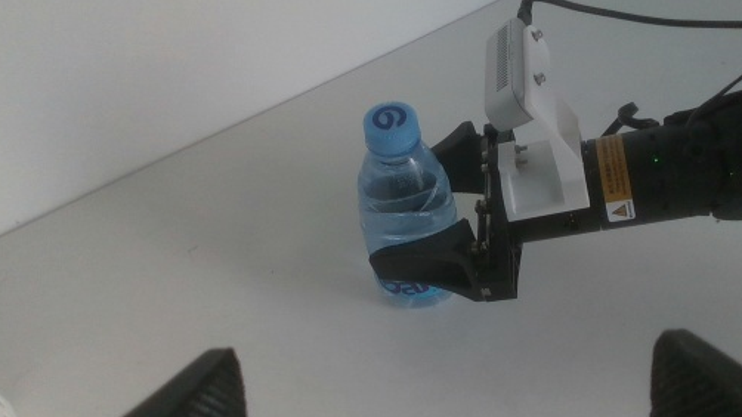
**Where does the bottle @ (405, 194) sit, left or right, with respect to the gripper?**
left

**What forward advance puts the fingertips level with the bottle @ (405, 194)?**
27.0 centimeters

